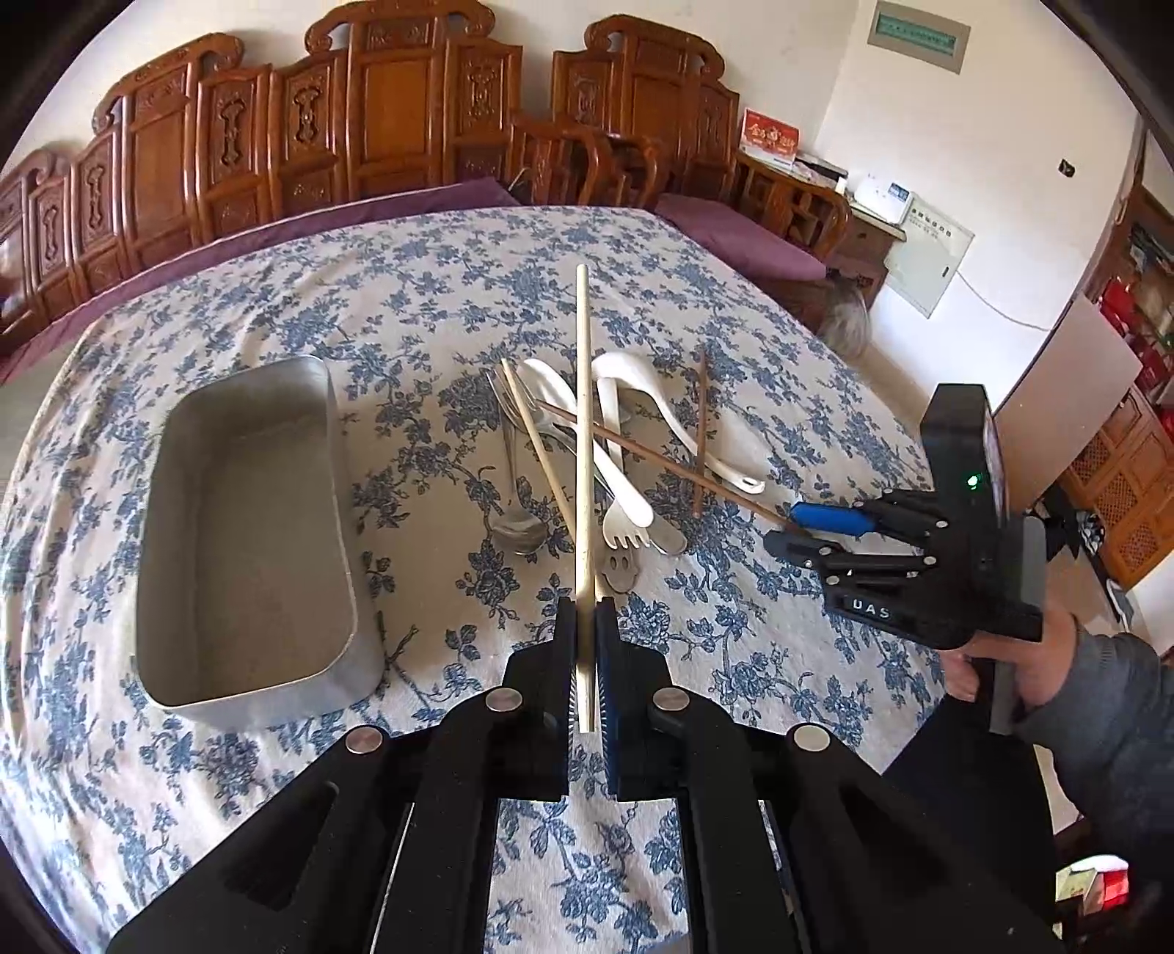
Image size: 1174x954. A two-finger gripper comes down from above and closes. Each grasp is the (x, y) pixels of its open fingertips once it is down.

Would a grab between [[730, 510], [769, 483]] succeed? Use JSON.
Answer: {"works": true}

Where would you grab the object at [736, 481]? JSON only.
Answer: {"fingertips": [[716, 502], [752, 465]]}

